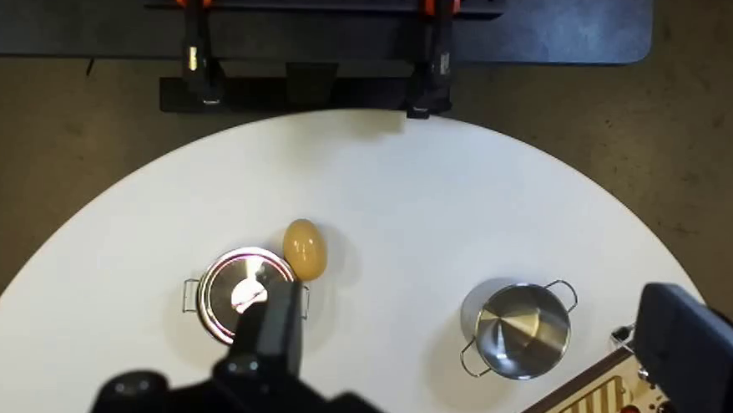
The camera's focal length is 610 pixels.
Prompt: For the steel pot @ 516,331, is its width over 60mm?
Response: yes

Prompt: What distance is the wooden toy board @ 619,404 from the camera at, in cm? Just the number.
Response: 65.7

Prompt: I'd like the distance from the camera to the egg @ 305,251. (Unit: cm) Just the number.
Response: 60.2

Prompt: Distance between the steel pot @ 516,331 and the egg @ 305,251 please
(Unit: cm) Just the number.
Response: 22.0

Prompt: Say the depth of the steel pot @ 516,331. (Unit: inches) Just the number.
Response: 23.6

